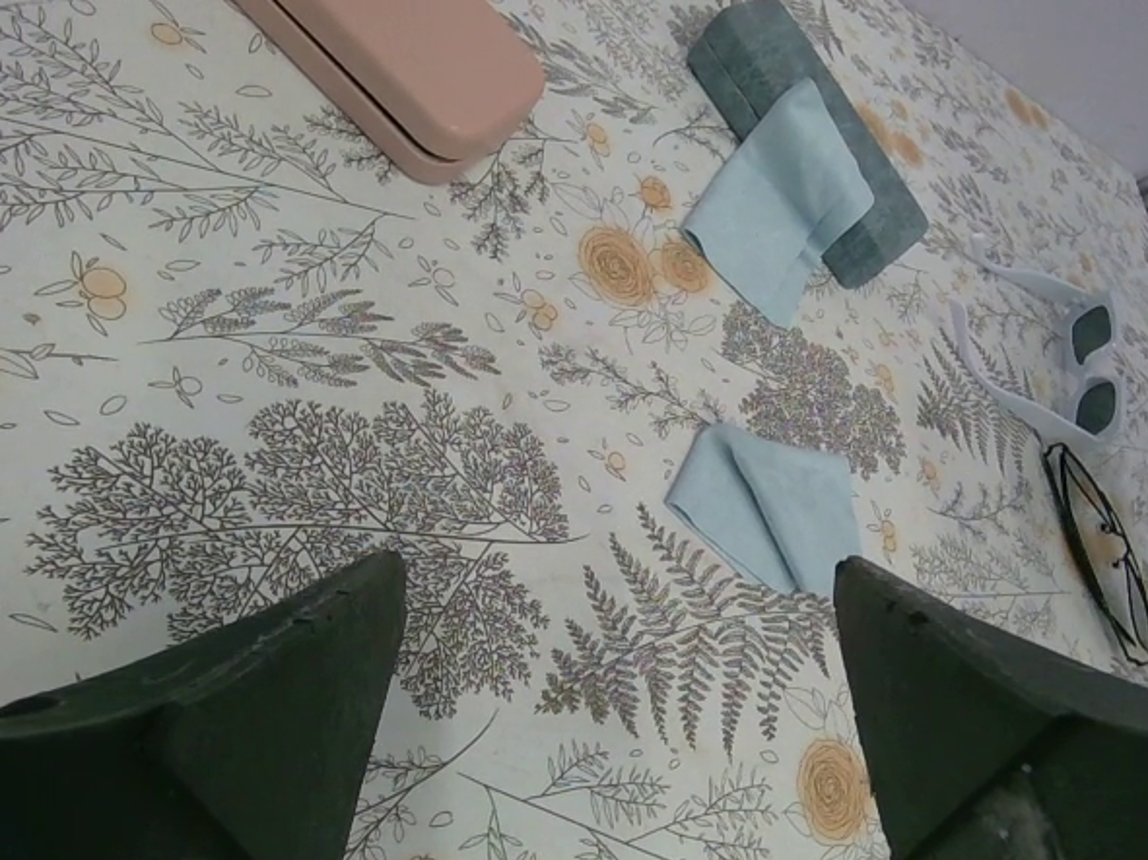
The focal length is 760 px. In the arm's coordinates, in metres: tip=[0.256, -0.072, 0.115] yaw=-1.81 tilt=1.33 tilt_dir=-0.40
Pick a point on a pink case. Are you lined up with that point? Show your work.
Pink case: pixel (434, 76)
Going straight down, the gripper lands at: (424, 653)
Gap right in the picture ≈ -0.033 m
Gap up in the picture ≈ 0.194 m
Picture right, in the arm's axes = (cos(yaw), sin(yaw)) = (cos(-1.81), sin(-1.81)) = (-0.237, -0.972)
Picture up, in the arm's axes = (-sin(yaw), cos(yaw)) = (0.972, -0.237)
Move = gap right · picture right + gap up · picture up = -0.033 · (-0.237, -0.972) + 0.194 · (0.972, -0.237) = (0.196, -0.014) m
Target = tip + move = (0.256, -0.072) + (0.196, -0.014) = (0.452, -0.086) m
Distance to move = √(0.196² + (-0.014)²) = 0.196 m
Lined up (within 0.02 m)? 0.196 ≥ 0.02, so no
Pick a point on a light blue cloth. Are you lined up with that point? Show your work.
Light blue cloth: pixel (791, 189)
Going straight down, the gripper lands at: (424, 653)
Gap right in the picture ≈ 0.166 m
Gap up in the picture ≈ 0.264 m
Picture right, in the arm's axes = (cos(yaw), sin(yaw)) = (cos(-1.81), sin(-1.81)) = (-0.237, -0.972)
Picture up, in the arm's axes = (-sin(yaw), cos(yaw)) = (0.972, -0.237)
Move = gap right · picture right + gap up · picture up = 0.166 · (-0.237, -0.972) + 0.264 · (0.972, -0.237) = (0.217, -0.224) m
Target = tip + move = (0.256, -0.072) + (0.217, -0.224) = (0.473, -0.296) m
Distance to move = √(0.217² + (-0.224)²) = 0.312 m
Lined up (within 0.02 m)? 0.312 ≥ 0.02, so no
